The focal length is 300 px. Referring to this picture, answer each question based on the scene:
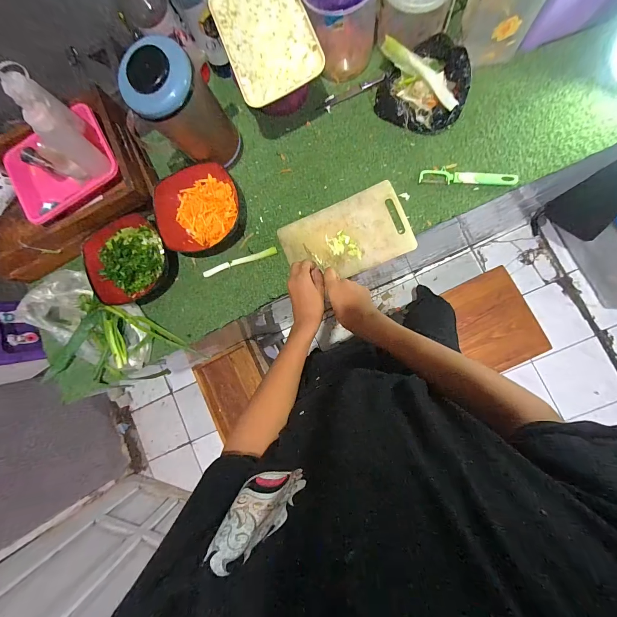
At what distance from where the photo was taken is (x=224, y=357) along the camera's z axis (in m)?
1.220

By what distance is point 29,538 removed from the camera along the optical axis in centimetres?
117.9

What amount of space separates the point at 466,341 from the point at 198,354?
1151 millimetres

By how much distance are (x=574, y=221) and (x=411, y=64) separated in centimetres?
124.9

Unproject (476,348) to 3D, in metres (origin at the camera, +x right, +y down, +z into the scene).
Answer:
(0.738, 0.174, 1.306)

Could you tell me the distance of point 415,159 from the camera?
1.936ft

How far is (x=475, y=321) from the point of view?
1.299 metres

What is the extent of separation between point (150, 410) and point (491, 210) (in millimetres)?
2193

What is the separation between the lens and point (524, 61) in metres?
0.572

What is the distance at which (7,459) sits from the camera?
1.317m

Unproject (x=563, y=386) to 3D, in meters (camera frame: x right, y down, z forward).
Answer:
(1.301, 0.396, 1.518)

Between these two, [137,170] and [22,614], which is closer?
[137,170]

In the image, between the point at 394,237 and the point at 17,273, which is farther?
the point at 17,273

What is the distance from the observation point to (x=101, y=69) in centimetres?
61.4

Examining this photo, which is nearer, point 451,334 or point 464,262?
point 451,334

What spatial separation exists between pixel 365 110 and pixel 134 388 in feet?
6.199

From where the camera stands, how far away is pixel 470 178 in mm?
568

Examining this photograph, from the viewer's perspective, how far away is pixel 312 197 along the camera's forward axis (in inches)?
24.57

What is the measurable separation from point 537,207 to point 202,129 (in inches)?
58.73

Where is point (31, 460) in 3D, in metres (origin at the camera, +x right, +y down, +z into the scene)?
(-1.298, 0.713, 1.396)

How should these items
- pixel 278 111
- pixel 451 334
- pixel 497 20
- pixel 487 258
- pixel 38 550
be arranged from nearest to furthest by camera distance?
pixel 497 20, pixel 278 111, pixel 451 334, pixel 38 550, pixel 487 258

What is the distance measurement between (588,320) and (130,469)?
2620 mm

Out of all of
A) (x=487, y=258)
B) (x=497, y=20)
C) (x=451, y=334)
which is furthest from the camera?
(x=487, y=258)
